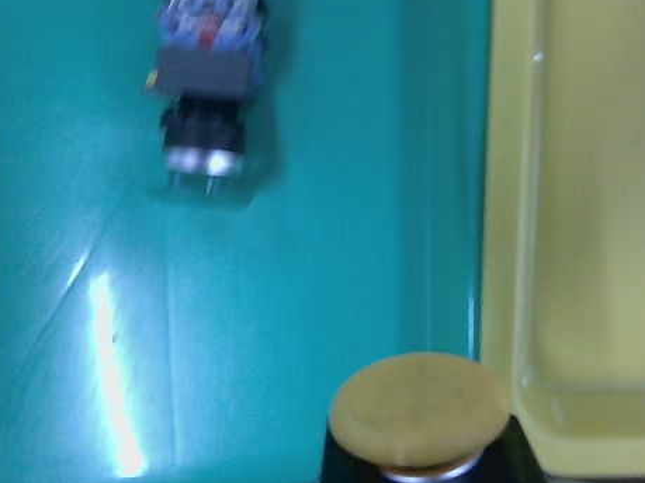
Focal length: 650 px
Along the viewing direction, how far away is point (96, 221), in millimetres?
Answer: approx. 266 millimetres
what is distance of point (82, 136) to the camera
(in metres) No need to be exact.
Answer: approx. 0.26 metres
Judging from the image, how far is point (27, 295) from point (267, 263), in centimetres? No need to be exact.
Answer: approx. 10 centimetres
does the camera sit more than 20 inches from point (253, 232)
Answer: no
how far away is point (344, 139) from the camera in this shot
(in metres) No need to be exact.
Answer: approx. 0.26 metres
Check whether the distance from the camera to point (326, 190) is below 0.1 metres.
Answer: no
